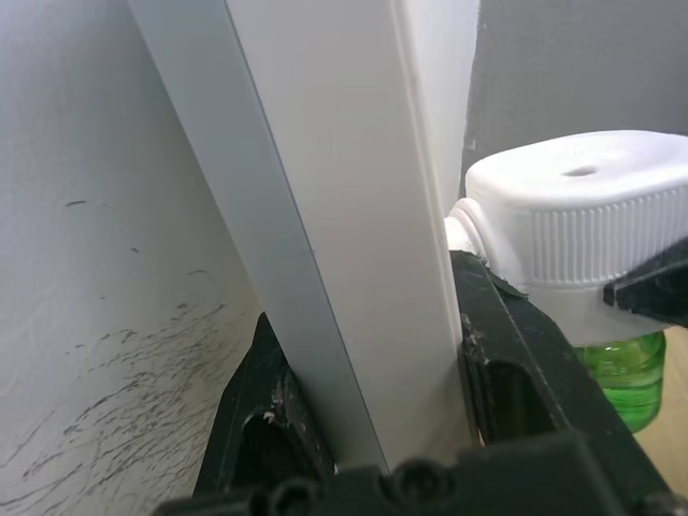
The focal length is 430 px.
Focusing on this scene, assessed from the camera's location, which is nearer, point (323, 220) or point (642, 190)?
point (323, 220)

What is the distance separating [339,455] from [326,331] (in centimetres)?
2.8

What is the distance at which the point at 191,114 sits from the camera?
55 millimetres

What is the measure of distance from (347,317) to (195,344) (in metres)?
0.053

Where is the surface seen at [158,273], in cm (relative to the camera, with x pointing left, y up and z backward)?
(3.5, -0.3, -8.0)

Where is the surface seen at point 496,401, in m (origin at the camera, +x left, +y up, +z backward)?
(-0.021, -0.021, -0.060)

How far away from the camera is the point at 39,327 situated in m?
0.064

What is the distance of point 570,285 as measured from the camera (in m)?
0.087

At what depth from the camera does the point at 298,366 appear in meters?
0.066

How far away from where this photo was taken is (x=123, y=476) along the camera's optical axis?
0.091 metres

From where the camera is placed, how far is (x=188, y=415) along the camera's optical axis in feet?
0.346

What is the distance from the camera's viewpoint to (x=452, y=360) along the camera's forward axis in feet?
0.209

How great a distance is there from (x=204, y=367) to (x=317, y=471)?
0.049 meters

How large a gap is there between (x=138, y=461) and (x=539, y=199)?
0.103 metres

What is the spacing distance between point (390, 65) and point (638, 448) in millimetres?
57

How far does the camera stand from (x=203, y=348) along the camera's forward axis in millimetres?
101

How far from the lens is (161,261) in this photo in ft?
0.261

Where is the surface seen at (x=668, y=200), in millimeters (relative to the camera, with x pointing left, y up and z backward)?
(-62, 11, -80)

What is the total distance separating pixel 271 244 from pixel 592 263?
0.212 feet
